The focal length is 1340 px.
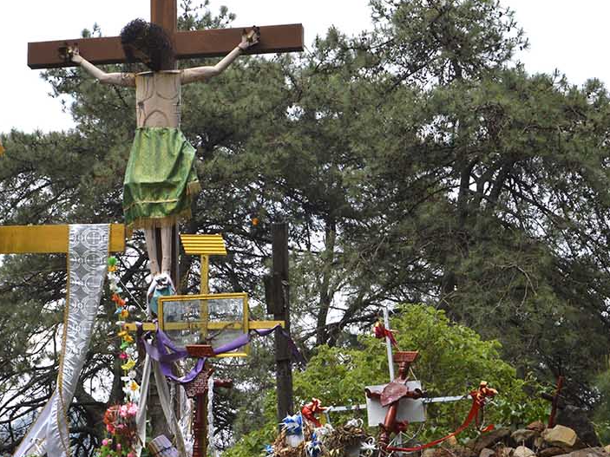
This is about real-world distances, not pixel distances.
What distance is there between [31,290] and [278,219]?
10.8ft

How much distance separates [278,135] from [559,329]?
4269 mm

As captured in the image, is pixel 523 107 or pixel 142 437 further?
pixel 523 107

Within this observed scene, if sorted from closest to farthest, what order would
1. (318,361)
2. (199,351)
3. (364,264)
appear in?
(199,351) → (318,361) → (364,264)

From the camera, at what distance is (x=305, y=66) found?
18.5 metres

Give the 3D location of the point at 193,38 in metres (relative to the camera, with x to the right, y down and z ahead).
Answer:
(-0.79, -1.35, 9.50)

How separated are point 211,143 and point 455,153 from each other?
320cm

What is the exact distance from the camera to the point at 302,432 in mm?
8374

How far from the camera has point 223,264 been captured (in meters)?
16.8

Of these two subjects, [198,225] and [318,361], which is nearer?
[318,361]

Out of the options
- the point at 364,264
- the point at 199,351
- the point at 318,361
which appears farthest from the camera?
the point at 364,264

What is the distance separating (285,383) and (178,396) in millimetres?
1521

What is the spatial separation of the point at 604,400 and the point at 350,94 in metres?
4.89

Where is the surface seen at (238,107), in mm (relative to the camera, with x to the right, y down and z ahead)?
(-828, -1491, 16577)

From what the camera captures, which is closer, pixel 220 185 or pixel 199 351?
pixel 199 351

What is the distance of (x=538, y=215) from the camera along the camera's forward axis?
16216 millimetres

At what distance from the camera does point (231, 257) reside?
671 inches

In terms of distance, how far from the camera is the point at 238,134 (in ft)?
56.0

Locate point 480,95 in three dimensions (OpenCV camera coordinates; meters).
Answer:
(1.97, -1.50, 15.41)

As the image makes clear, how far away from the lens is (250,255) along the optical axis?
56.2 ft

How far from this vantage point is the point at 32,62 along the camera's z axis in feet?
32.4

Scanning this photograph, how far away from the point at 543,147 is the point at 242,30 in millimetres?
6812

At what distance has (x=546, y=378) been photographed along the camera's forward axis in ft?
49.7
